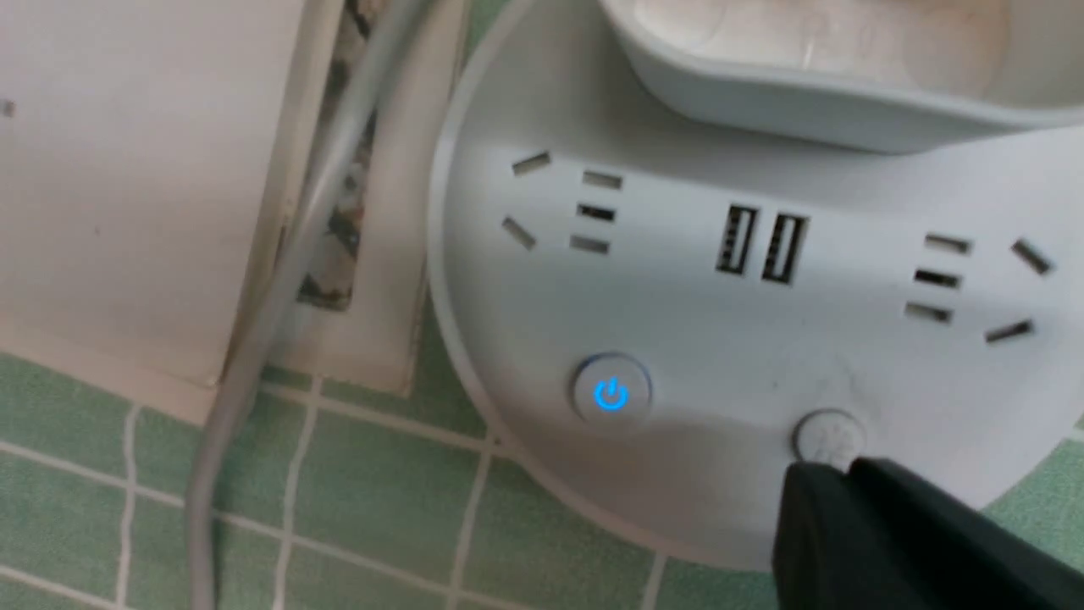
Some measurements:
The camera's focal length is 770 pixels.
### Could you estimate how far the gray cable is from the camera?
Approximately 6.4 inches.

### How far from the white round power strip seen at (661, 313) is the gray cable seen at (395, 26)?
Close to 3.3 inches.

